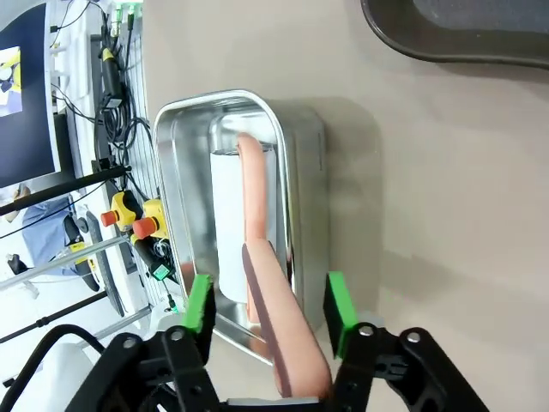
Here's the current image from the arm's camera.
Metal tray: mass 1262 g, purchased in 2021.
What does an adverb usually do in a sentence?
An adverb usually modifies a verb, an adjective or another adverb.
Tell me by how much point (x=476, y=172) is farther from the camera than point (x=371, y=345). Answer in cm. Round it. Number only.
3
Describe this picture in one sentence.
A black gripper with green-tipped jaws reaches towards a long pinkish-tan object resting in a metal tray with a white cylinder, with cables and equipment off to the left.
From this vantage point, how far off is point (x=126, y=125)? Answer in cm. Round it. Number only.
68
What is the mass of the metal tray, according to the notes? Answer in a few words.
1262 g
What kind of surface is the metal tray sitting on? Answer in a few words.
A plain beige tabletop
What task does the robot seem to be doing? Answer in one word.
Grasping
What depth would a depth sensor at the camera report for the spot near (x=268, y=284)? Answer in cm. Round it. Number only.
14
